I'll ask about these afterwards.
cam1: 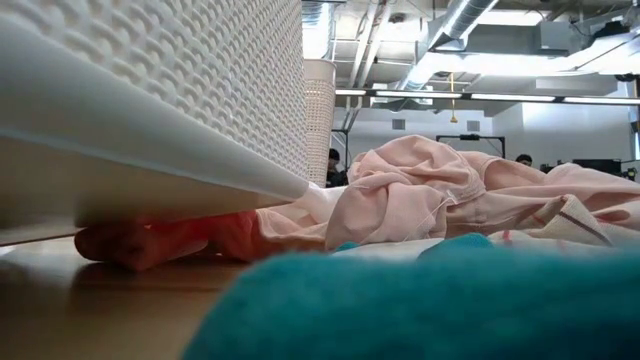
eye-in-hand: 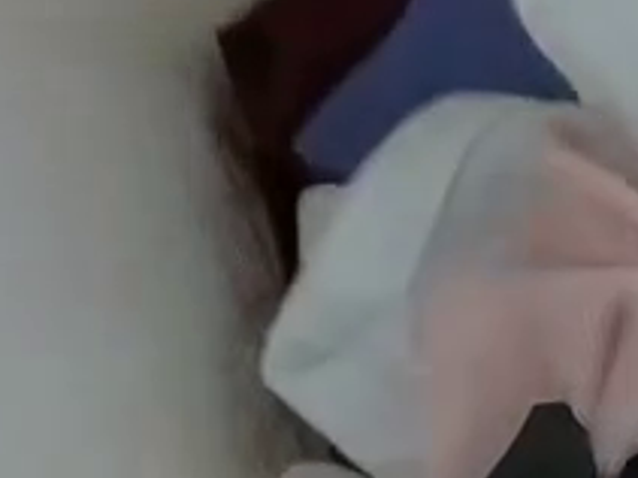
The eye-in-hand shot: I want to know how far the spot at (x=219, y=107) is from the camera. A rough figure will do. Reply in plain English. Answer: Approximately 27 centimetres.
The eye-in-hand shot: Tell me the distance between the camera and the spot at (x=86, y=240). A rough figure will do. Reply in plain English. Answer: It's about 29 centimetres away.
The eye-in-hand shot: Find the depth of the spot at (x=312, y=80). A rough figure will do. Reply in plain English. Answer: It's roughly 22 centimetres from the lens.
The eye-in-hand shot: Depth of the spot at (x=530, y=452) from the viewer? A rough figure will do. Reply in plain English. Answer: 9 centimetres, roughly.
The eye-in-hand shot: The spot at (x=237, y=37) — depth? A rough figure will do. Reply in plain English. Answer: The spot at (x=237, y=37) sits about 24 centimetres away.
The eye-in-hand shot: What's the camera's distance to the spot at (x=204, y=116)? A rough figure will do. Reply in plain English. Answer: I'd estimate 27 centimetres.
